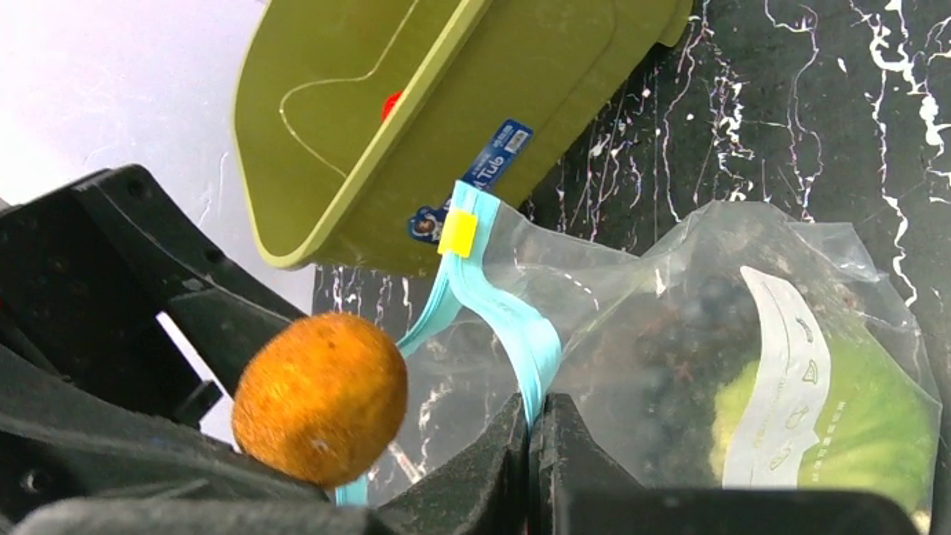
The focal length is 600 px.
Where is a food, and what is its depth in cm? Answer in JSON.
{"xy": [320, 400], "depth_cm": 16.7}
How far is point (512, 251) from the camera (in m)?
0.178
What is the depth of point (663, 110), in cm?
43.5
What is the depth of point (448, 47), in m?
0.337
